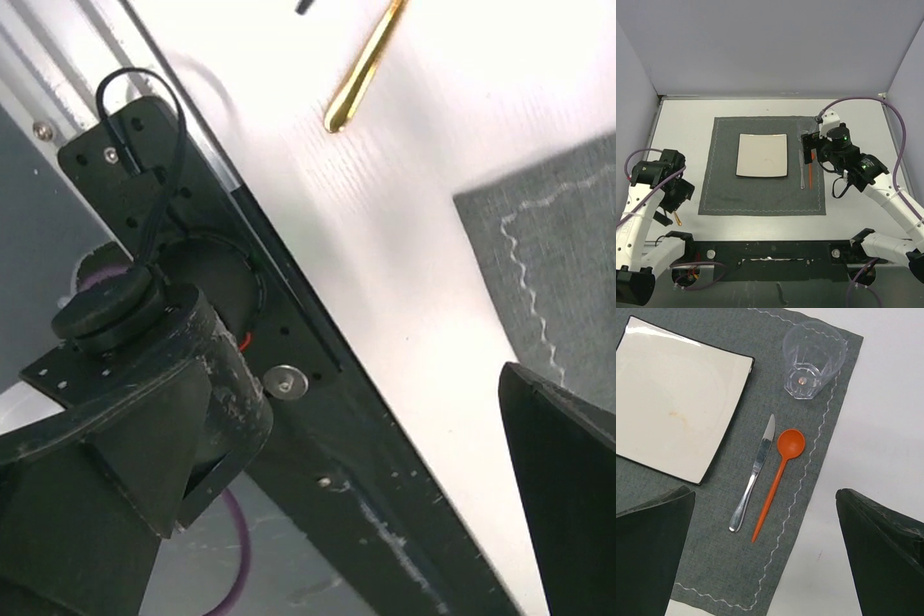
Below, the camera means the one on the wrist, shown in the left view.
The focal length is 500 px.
How far does the camera sit from the rail at pixel 58,67?
About 24.8cm from the camera.
how much to nudge the hand left or right for the gold utensil handle at pixel 369,64
Maybe 0.4cm to the right.
Side of the rail at pixel 58,67 with respect to the end effector: left or right?
It's left for the rail at pixel 58,67.
